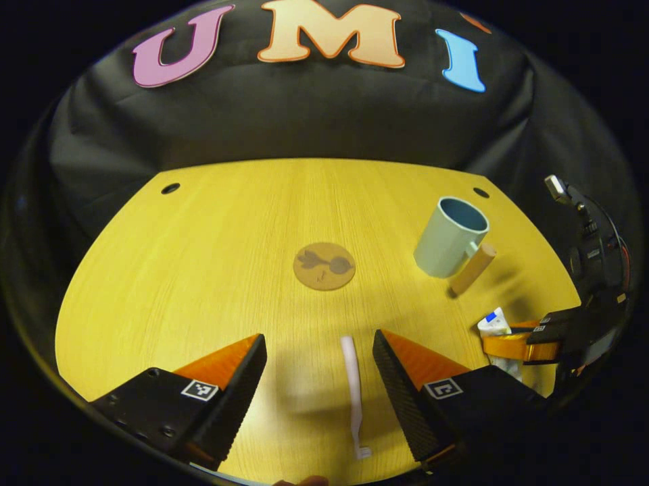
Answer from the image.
How much distance separates the camera from the spot at column 470, row 330?
Answer: 20.1cm
Which would the camera see as farther away: the spot at column 195, row 387 or the spot at column 326, row 112?
Answer: The spot at column 326, row 112
Judging from the image, how far is the spot at column 268, row 407 from the spot at column 195, row 387?
Answer: 13.1cm
